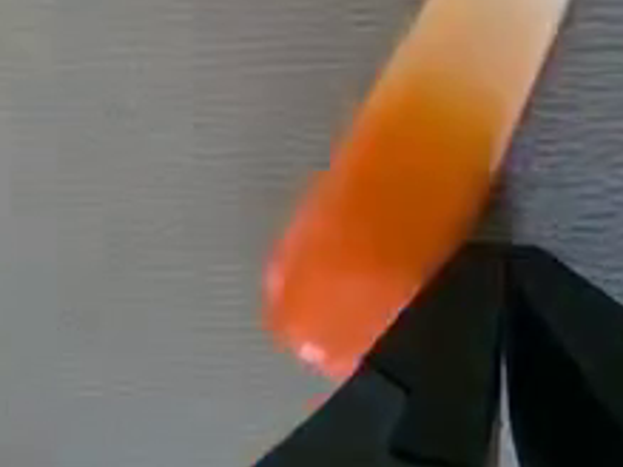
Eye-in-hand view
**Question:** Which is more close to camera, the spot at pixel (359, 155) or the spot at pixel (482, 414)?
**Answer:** the spot at pixel (482, 414)

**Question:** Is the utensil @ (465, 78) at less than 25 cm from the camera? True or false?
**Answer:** true

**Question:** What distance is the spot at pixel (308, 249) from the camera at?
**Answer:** 11.6 cm

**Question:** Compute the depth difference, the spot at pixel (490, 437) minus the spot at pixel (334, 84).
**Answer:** -4.2 cm

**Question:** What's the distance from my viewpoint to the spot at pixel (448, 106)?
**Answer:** 10.2 cm

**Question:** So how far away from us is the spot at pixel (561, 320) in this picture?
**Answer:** 8.3 cm

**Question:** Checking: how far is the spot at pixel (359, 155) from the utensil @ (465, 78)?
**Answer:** 1.6 cm

